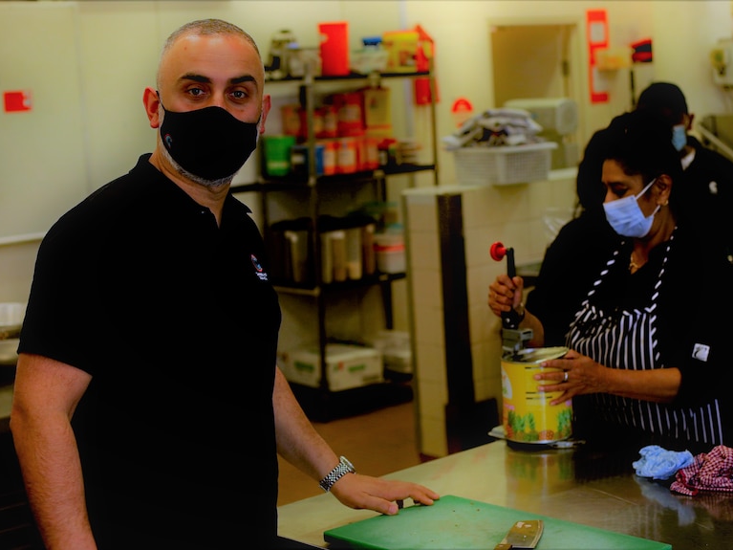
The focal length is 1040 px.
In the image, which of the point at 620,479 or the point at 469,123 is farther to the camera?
the point at 469,123

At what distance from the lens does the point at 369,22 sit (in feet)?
21.5

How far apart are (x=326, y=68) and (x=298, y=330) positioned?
1611 millimetres

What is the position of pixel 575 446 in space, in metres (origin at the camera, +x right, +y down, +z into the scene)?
(0.45, 0.37, 2.25)

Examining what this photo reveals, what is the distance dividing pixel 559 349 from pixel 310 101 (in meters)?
3.91

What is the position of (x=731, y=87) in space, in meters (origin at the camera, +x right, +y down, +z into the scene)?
(2.83, -1.45, 8.04)

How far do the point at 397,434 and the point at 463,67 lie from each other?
103 inches

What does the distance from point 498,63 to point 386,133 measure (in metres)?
1.72

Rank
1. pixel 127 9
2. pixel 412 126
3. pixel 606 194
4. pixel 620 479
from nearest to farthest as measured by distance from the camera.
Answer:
pixel 620 479
pixel 606 194
pixel 127 9
pixel 412 126

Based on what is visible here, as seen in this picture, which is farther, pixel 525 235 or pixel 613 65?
pixel 613 65

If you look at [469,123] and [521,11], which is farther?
[521,11]

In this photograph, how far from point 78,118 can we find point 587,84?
3835 millimetres

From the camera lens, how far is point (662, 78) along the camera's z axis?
797cm

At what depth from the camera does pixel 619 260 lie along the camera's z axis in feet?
8.29

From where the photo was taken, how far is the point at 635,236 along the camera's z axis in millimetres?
2483

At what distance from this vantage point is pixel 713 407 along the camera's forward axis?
7.81ft

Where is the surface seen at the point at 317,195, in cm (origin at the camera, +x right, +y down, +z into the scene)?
(-30, -49, 642)

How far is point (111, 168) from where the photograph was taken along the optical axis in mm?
5510

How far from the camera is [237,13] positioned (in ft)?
19.8

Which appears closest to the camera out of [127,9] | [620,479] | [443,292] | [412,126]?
[620,479]

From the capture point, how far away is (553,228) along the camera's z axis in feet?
16.4

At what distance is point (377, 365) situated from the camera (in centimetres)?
618

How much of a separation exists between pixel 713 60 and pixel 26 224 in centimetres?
533
